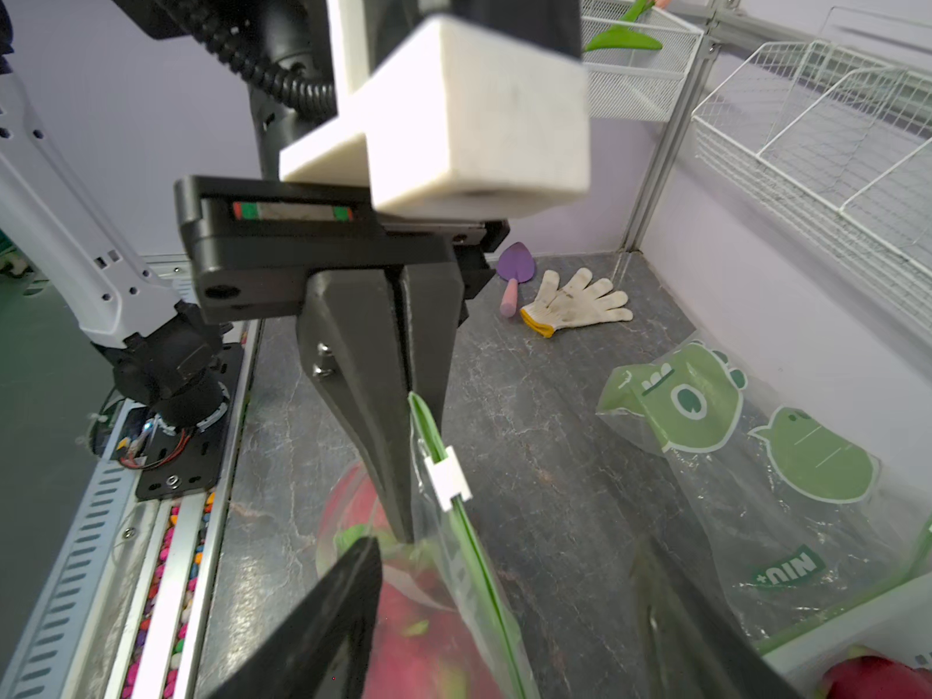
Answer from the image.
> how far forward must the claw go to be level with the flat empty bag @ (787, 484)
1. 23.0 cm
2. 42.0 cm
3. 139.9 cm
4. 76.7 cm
1
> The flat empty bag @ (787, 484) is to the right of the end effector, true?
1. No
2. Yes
2
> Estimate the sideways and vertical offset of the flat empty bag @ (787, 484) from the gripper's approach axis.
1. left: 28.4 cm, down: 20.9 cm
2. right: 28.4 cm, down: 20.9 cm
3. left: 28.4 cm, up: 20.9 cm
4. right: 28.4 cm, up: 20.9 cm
2
